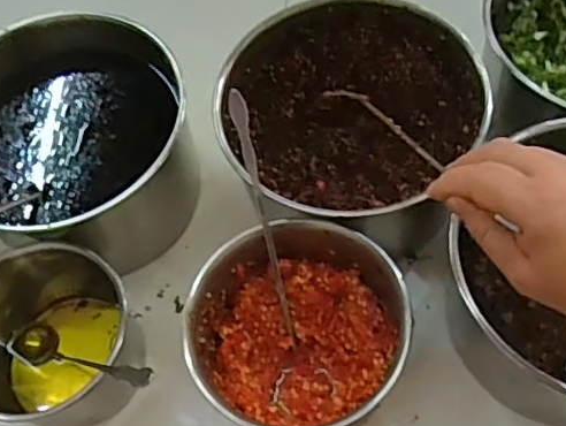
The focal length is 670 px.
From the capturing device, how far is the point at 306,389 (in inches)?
20.64

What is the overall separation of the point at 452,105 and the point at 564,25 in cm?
14.1

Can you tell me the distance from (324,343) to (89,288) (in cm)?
22.4

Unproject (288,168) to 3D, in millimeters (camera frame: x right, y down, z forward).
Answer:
(5, -41, 624)

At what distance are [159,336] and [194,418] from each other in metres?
0.081

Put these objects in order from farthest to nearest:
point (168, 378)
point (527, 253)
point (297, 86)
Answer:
point (297, 86), point (168, 378), point (527, 253)

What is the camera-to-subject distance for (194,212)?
0.645m

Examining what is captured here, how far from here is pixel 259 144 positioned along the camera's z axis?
2.021 ft

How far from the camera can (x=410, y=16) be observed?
0.586m

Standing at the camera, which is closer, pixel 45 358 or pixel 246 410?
pixel 246 410

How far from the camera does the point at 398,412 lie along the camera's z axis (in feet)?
1.740

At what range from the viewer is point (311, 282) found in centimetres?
52.7

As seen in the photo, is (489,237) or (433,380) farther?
(433,380)

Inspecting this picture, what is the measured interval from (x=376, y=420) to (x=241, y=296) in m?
0.149

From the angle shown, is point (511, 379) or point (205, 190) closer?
point (511, 379)

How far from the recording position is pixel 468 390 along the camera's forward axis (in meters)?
0.530

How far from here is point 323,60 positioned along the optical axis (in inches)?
24.39

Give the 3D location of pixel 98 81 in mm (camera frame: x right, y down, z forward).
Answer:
(-171, -121, 631)

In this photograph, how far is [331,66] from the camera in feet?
2.042

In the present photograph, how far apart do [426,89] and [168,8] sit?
20.69 inches

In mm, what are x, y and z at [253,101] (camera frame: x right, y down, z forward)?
(-26, -100, 614)

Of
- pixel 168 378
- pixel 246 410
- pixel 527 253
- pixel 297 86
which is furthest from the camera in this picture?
pixel 297 86

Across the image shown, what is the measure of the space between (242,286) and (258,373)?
0.072 meters
